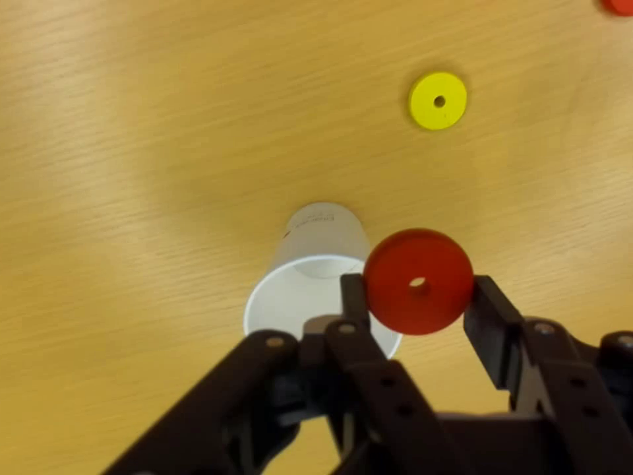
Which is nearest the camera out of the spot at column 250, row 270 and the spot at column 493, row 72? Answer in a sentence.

Of the spot at column 250, row 270 and the spot at column 493, row 72, nearest the camera position is the spot at column 493, row 72.

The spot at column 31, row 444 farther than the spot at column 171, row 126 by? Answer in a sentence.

The offset in depth of the spot at column 31, row 444 relative to the spot at column 171, row 126 is 141 millimetres.

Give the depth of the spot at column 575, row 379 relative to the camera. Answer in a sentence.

Looking through the camera, the spot at column 575, row 379 is about 96 millimetres away.

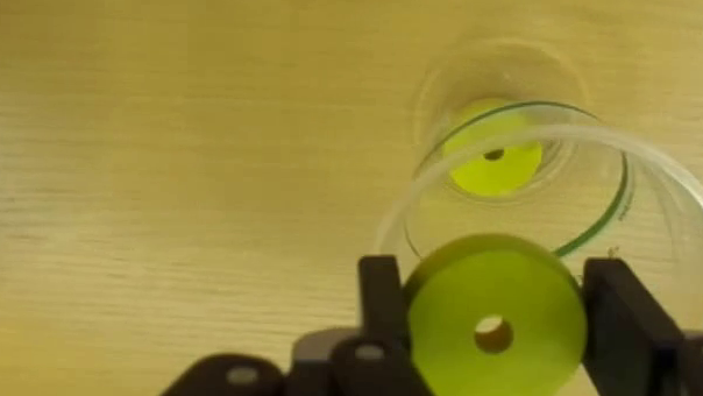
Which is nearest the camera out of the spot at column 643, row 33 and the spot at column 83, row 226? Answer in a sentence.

Of the spot at column 643, row 33 and the spot at column 83, row 226, nearest the camera position is the spot at column 643, row 33.

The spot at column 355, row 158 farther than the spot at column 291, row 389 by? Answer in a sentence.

The offset in depth of the spot at column 355, row 158 relative to the spot at column 291, row 389 is 209 millimetres.

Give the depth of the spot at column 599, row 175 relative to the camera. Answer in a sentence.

Looking through the camera, the spot at column 599, row 175 is about 332 millimetres away.

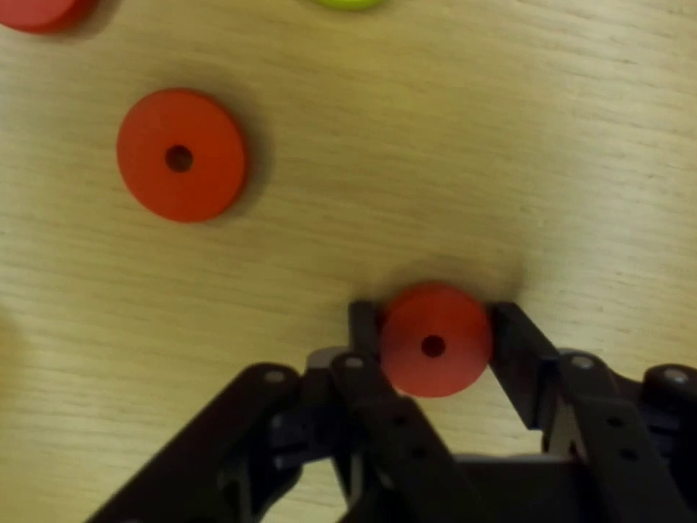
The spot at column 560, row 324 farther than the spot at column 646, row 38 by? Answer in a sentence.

The offset in depth of the spot at column 560, row 324 relative to the spot at column 646, row 38 is 25 millimetres.

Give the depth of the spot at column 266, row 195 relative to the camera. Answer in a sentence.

Looking through the camera, the spot at column 266, row 195 is about 159 millimetres away.

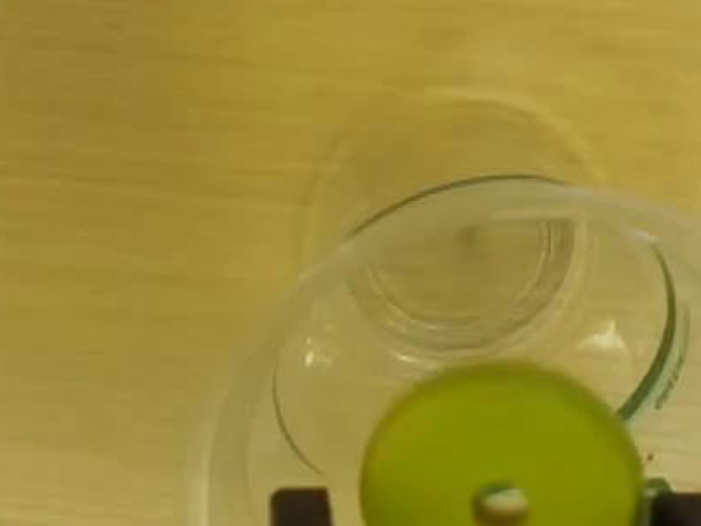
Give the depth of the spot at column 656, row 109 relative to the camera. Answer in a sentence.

Looking through the camera, the spot at column 656, row 109 is about 274 millimetres away.

